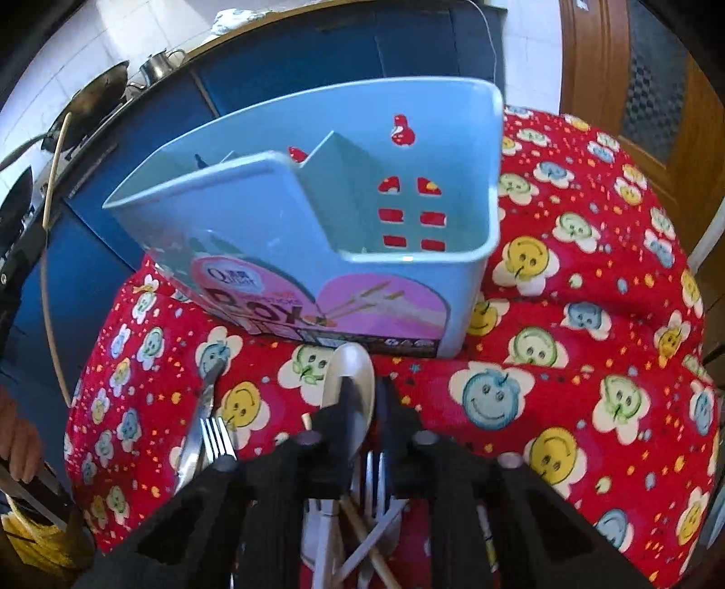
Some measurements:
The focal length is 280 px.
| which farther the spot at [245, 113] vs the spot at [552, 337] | The spot at [552, 337]. |
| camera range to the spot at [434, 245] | 14.6 cm. |
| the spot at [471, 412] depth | 11.1 cm. |
